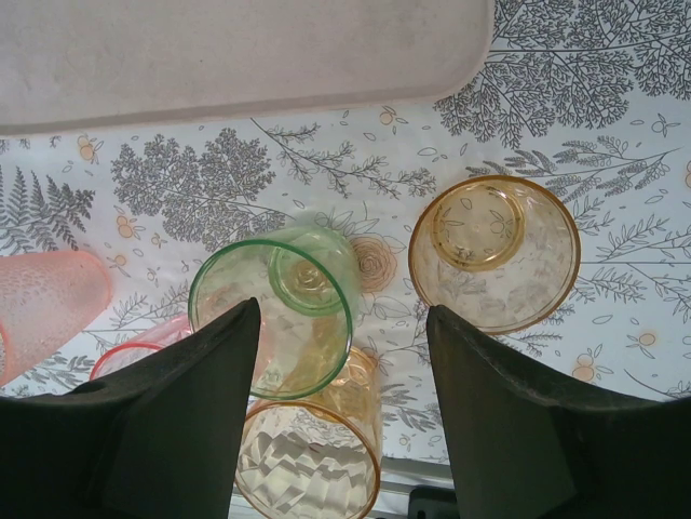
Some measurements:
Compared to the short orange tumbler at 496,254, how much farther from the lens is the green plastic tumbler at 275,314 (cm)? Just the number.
3.9
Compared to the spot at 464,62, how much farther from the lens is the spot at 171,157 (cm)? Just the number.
5.3
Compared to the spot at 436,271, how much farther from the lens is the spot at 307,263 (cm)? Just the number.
4.7
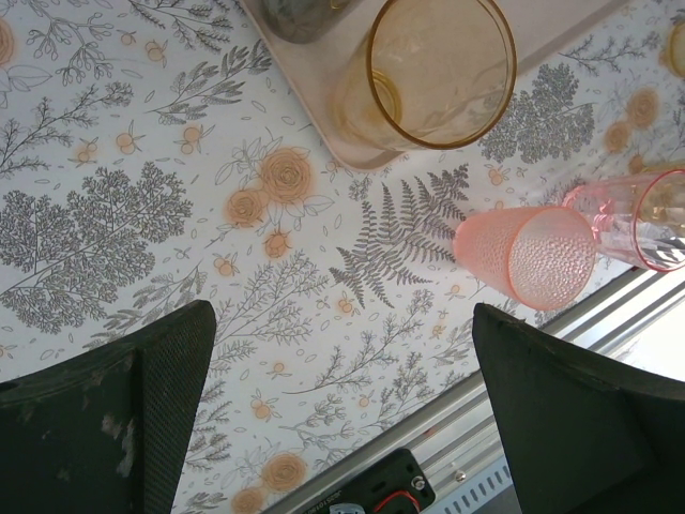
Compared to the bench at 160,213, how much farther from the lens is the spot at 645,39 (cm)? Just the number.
8.4
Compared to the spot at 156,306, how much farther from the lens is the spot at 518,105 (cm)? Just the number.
5.1
